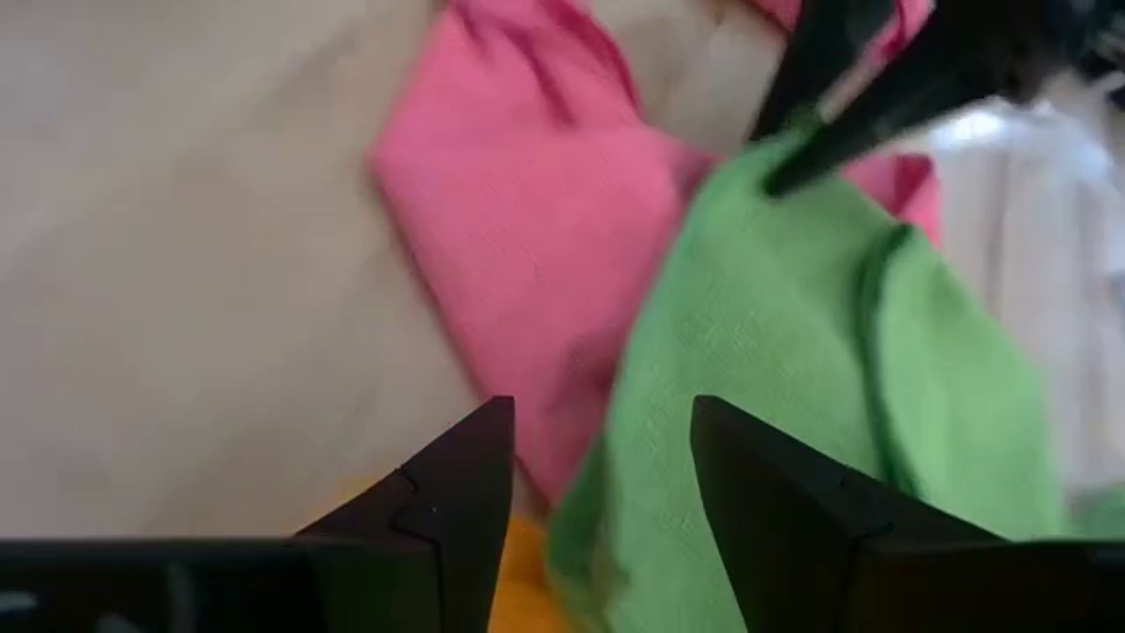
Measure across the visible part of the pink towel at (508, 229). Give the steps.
Physical size ~ 7.9 cm
Endpoints: (374, 172), (646, 288)
Size in the image = sqrt((646 - 374)**2 + (288 - 172)**2) = 296 px
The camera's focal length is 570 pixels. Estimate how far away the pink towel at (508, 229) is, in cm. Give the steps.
Distance from the camera = focal length * physical size / size in the image = 570 * 7.9 / 296 = 15.2 cm
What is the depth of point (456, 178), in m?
0.151
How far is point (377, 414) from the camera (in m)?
0.134
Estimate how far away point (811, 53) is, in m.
0.184
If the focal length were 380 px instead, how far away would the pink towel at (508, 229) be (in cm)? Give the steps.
Distance from the camera = focal length * physical size / size in the image = 380 * 7.9 / 296 = 10.1 cm
